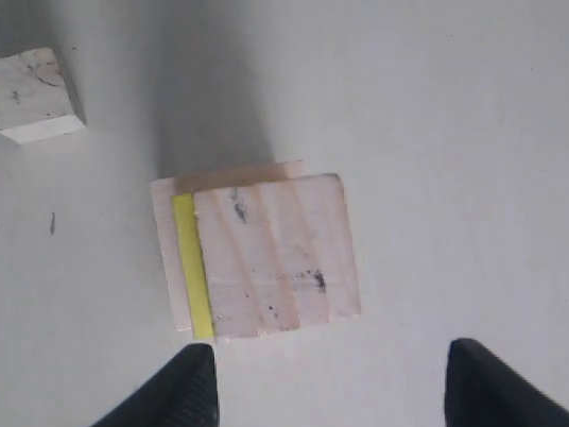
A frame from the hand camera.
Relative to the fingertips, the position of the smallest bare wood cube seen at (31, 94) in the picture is higher.
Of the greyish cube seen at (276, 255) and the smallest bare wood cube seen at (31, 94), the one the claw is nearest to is the greyish cube.
